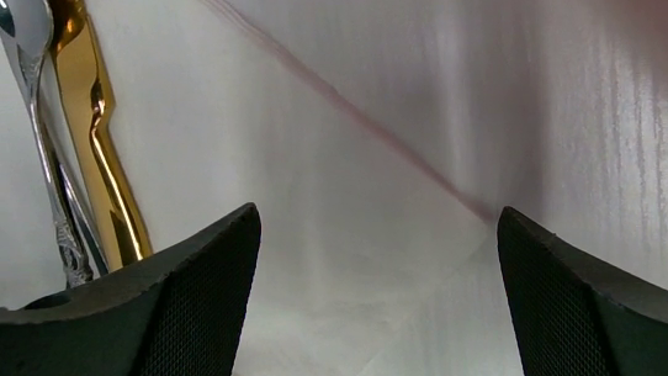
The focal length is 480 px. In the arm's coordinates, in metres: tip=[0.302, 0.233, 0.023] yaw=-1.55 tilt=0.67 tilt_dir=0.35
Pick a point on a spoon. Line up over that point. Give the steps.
Spoon: at (21, 14)
Spot straight below the gripper: (384, 210)
Offset right in the picture ≈ -0.121 m
Offset up in the picture ≈ 0.062 m
Picture right, in the arm's axes = (cos(yaw), sin(yaw)) = (cos(-1.55), sin(-1.55)) = (0.021, -1.000)
Picture up, in the arm's axes = (-sin(yaw), cos(yaw)) = (1.000, 0.021)
Move = offset right · picture right + offset up · picture up = -0.121 · (0.021, -1.000) + 0.062 · (1.000, 0.021) = (0.059, 0.122) m
New position = tip + move = (0.302, 0.233) + (0.059, 0.122) = (0.361, 0.355) m
Length of the move = √(0.059² + 0.122²) = 0.136 m
Lined up before moving (within 0.02 m)? 0.136 ≥ 0.02, so no
